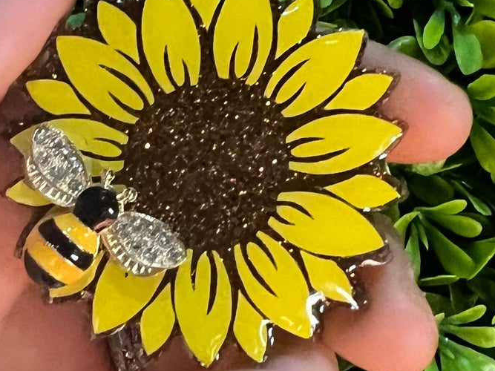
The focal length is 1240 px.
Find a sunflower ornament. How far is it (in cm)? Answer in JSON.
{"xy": [201, 165], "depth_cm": 19.4}
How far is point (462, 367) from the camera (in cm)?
20.2
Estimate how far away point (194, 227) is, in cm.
19.4
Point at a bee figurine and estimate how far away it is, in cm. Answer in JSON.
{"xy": [87, 222], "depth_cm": 18.2}
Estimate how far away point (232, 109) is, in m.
0.194
